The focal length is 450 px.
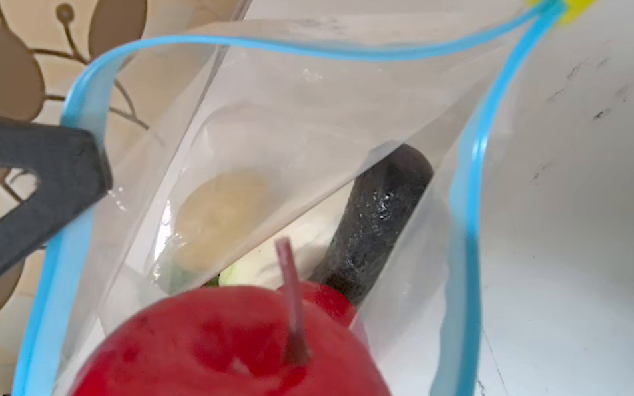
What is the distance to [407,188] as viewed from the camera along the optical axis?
247mm

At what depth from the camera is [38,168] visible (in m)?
0.092

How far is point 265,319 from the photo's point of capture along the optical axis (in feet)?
0.248

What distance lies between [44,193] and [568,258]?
258 mm

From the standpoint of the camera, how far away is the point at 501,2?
1.091ft

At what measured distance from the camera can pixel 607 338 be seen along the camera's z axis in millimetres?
248

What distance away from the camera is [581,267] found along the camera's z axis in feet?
0.863

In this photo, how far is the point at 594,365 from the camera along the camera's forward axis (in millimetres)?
247

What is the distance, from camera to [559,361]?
25.3 cm

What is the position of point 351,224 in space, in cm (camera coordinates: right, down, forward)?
(1.7, 1.4, 26.1)

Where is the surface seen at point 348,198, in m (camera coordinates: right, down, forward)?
(0.016, 0.000, 0.272)

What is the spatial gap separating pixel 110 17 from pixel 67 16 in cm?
4.4

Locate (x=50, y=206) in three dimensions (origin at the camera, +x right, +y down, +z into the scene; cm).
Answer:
(-6.2, 0.2, 9.4)

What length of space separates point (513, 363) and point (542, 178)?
3.84 inches

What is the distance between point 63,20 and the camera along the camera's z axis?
1.247 ft

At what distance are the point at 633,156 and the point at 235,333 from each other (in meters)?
0.265

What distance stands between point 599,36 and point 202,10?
14.70 inches
